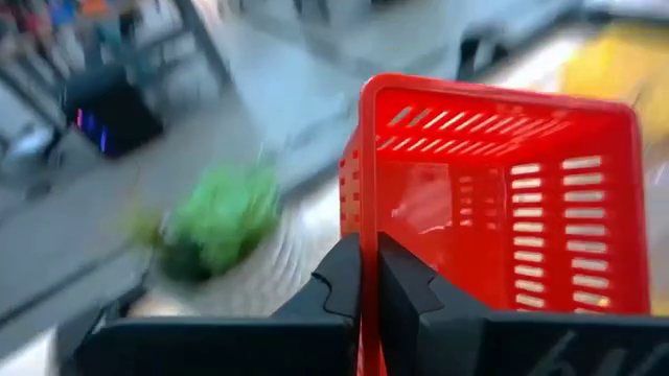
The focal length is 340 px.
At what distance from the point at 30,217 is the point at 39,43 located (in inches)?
50.08

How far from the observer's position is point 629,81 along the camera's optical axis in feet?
1.505

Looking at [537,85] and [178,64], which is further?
[178,64]

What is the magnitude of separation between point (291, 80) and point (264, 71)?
0.421 meters

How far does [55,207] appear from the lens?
235.1 centimetres

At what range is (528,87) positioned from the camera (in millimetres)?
552

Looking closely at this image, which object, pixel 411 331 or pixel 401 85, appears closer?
pixel 411 331

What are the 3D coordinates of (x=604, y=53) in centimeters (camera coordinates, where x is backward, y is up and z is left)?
(-48.8, 20.0, -39.0)

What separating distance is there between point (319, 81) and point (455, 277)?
2710 mm

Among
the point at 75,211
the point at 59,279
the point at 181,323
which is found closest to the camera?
the point at 181,323

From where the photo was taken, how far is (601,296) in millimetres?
142

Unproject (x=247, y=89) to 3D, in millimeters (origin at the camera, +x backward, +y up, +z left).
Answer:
(-2938, 883, 778)

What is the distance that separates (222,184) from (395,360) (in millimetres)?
248

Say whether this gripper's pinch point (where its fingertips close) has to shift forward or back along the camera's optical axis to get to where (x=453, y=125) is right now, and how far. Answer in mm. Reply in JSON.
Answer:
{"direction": "forward", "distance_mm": 32}

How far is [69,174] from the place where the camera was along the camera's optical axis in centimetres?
262.2

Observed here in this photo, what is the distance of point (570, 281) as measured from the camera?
0.505 ft

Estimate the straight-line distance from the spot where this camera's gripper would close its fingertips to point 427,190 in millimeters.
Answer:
82

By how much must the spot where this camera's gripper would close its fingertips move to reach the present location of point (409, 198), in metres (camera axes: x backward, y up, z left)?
(-0.068, 0.015, -0.028)

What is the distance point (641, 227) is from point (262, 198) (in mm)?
234

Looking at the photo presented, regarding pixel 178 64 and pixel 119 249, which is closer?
pixel 119 249

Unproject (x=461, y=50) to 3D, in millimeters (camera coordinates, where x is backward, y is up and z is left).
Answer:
(-641, 267, -238)

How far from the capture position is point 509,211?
184mm

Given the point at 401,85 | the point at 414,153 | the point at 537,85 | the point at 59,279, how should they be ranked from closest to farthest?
the point at 401,85 → the point at 414,153 → the point at 537,85 → the point at 59,279

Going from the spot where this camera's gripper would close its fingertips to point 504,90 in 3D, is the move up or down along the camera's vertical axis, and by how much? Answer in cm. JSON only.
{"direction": "up", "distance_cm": 5.5}

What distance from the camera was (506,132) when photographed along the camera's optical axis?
0.484ft

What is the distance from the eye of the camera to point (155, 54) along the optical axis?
2.744 m

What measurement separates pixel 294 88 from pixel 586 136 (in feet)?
9.065
